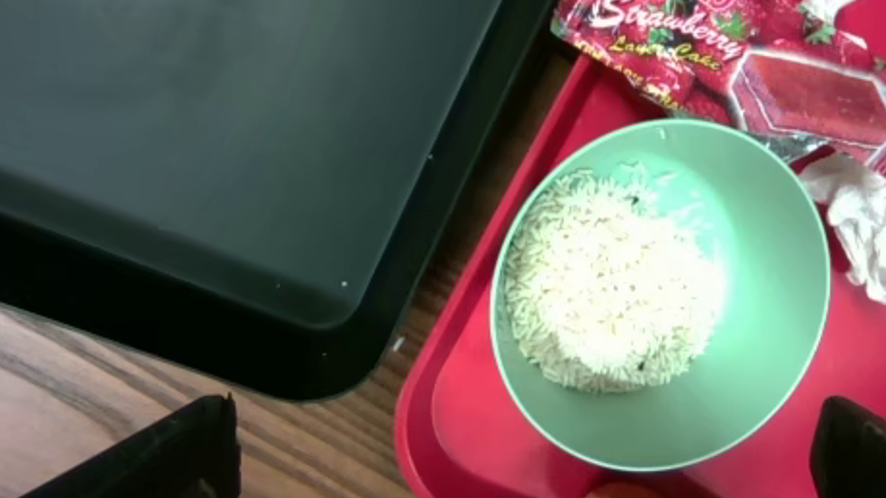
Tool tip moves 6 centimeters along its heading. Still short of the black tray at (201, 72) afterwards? yes
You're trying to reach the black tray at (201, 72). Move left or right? left
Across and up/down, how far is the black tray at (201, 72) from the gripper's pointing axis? left: 10.9 centimeters / up: 2.2 centimeters
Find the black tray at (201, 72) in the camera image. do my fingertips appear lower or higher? lower
